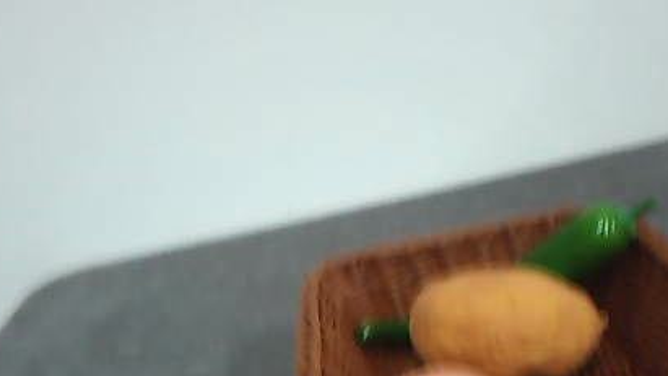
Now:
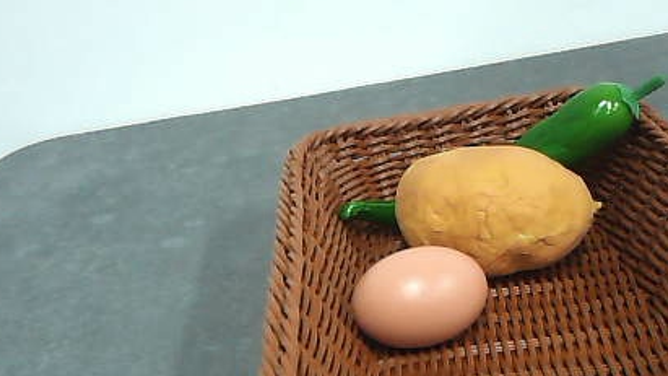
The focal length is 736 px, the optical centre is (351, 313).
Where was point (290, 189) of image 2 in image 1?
[307, 321]
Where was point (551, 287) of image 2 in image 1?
out of view
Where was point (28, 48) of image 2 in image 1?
[60, 188]
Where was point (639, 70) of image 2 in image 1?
[638, 178]
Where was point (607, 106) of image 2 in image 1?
[604, 226]
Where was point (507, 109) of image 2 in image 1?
[511, 231]
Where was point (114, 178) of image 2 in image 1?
[140, 306]
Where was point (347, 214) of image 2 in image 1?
[363, 338]
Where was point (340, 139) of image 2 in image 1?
[354, 266]
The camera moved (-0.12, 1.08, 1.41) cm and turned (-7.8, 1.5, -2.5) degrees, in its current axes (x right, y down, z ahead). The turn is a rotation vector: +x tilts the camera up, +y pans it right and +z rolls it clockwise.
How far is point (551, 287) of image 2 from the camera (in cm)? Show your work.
Match in image 1: out of view, so can't triangulate
Estimated depth ≈ 35.8 cm
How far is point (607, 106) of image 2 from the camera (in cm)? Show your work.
Match in image 1: (604, 226)
Lens distortion: small
With the camera's turn undone = (604, 226) rotated by (7.8, -1.5, 2.5) degrees = (594, 134)
Shift in y = 134 - 106 = 28 px
Pixels from centre = 134 - 313 = -179 px
Depth = (focal length × move down - pixels from centre × move ahead) / shift = (736 × 1.08 - (-179) × 1.41) / 28 = (794.88 - (-252.39)) / 28 = 1047.27 / 28 = 37.4 cm
